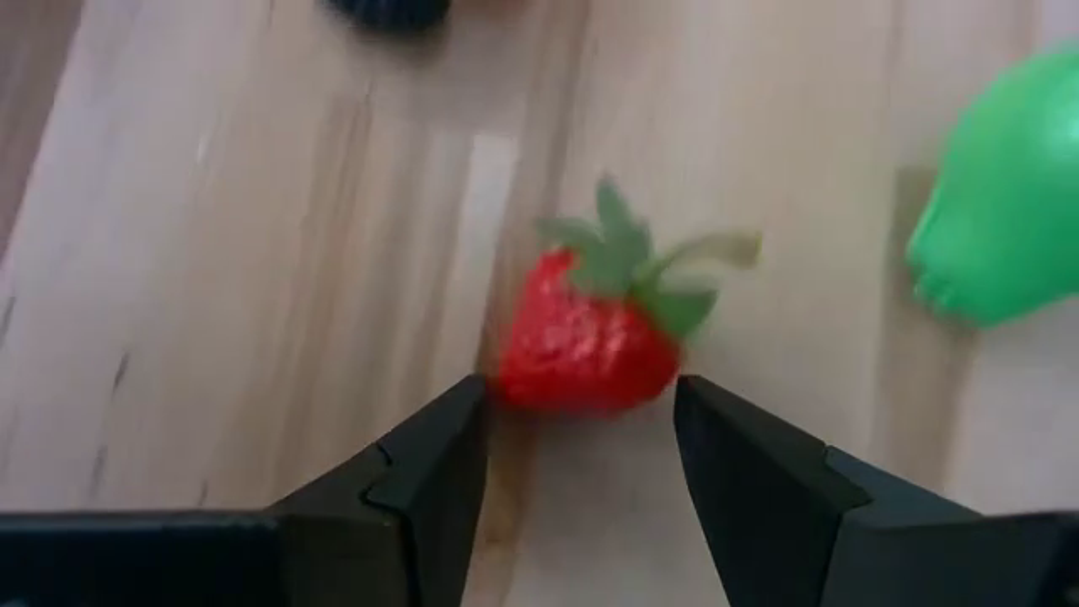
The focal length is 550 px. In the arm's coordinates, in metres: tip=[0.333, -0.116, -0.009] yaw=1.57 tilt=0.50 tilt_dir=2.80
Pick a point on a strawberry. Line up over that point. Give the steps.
Strawberry: pixel (589, 334)
Going straight down, the gripper lands at: (594, 403)
Offset right in the picture ≈ -0.004 m
Offset up in the picture ≈ 0.013 m
Picture right, in the arm's axes = (cos(yaw), sin(yaw)) = (cos(1.57), sin(1.57)) = (0.001, 1.000)
Picture up, in the arm's axes = (-sin(yaw), cos(yaw)) = (-1.000, 0.001)
Move = offset right × picture right + offset up × picture up = -0.004 × (0.001, 1.000) + 0.013 × (-1.000, 0.001) = (-0.013, -0.004) m
New position = tip + move = (0.333, -0.116) + (-0.013, -0.004) = (0.320, -0.120) m
Distance to move = √((-0.013)² + (-0.004)²) = 0.014 m
Lined up to begin with (within 0.02 m)? 0.014 < 0.02, so yes
